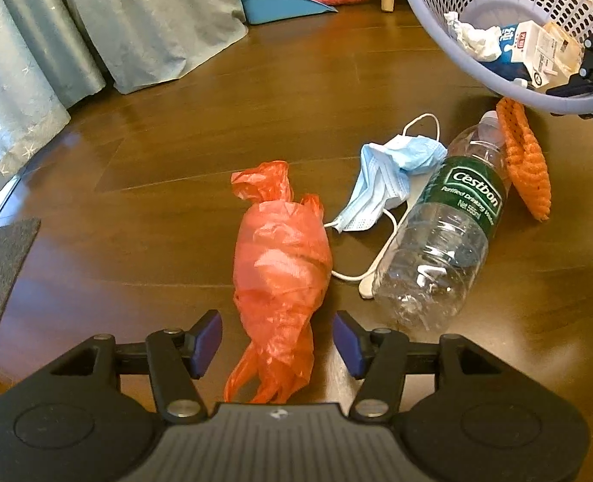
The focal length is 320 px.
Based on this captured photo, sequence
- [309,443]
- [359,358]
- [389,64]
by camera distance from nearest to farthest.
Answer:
[309,443] → [359,358] → [389,64]

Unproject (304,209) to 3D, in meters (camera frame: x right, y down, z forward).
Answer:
(0.006, -0.023, 0.226)

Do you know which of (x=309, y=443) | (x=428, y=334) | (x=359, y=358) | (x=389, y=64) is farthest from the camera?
(x=389, y=64)

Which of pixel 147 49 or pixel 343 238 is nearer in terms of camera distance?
pixel 343 238

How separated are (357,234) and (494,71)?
7.74 inches

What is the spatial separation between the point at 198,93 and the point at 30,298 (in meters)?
0.42

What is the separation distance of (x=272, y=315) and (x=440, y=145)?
200 mm

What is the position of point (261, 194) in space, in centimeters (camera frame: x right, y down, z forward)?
(-2.5, -3.3, 22.6)

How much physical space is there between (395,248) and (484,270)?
8.9cm

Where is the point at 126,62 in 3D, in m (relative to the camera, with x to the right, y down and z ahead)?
(-0.354, -0.379, 0.525)

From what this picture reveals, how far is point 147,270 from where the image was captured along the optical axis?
0.28 meters

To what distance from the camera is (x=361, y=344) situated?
3.78 inches

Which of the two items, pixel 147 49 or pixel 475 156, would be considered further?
pixel 147 49

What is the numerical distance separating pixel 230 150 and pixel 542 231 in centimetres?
34.4

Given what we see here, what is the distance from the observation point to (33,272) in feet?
1.08

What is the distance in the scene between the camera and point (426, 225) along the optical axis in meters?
0.19

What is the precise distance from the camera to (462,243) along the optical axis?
0.18 meters

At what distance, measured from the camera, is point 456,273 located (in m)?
0.17

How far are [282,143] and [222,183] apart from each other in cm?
8.3

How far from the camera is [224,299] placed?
0.821ft

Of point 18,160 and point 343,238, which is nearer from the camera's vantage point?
point 343,238

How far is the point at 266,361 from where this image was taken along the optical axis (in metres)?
0.17

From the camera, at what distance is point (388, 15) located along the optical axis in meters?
0.57
